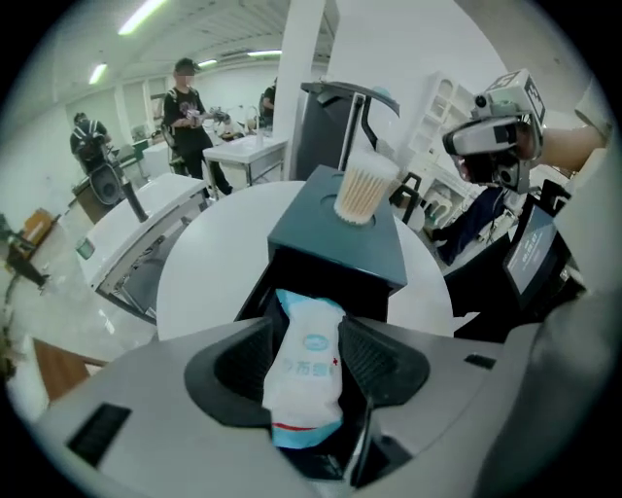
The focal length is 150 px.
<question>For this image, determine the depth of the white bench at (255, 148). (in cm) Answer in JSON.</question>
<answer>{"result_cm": 108.4}</answer>
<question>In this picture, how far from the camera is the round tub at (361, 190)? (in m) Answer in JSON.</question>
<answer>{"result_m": 0.157}</answer>
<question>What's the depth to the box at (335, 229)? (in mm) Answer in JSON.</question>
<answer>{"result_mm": 182}</answer>
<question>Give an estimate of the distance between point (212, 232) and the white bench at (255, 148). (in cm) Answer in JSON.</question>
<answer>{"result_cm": 120.6}</answer>
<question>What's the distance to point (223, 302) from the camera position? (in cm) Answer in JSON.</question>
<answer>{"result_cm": 17.4}</answer>
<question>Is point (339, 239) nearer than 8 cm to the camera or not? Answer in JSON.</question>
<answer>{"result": false}</answer>
